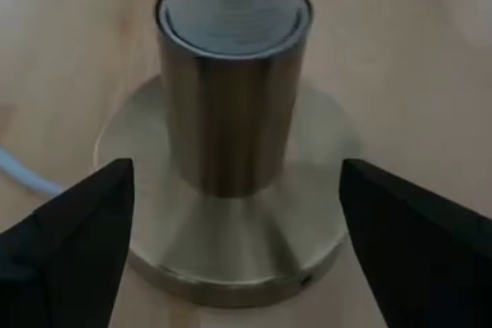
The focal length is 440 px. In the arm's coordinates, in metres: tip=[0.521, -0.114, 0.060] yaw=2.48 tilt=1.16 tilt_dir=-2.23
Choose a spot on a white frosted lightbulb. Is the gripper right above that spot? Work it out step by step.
White frosted lightbulb: at (229, 2)
Where the gripper would land: (229, 253)
Offset right in the image: about -0.003 m
Offset up in the image: about 0.013 m
Image right, in the arm's axes = (cos(yaw), sin(yaw)) = (cos(2.48), sin(2.48)) = (-0.789, 0.614)
Image up, in the arm's axes = (-sin(yaw), cos(yaw)) = (-0.614, -0.789)
Move = offset right * image right + offset up * image up = -0.003 * (-0.789, 0.614) + 0.013 * (-0.614, -0.789) = (-0.006, -0.012) m
Target = tip + move = (0.521, -0.114) + (-0.006, -0.012) = (0.515, -0.126) m
Distance to move = sqrt((-0.006)^2 + (-0.012)^2) = 0.013 m
Lined up (within 0.02 m)? 0.013 < 0.02, so yes
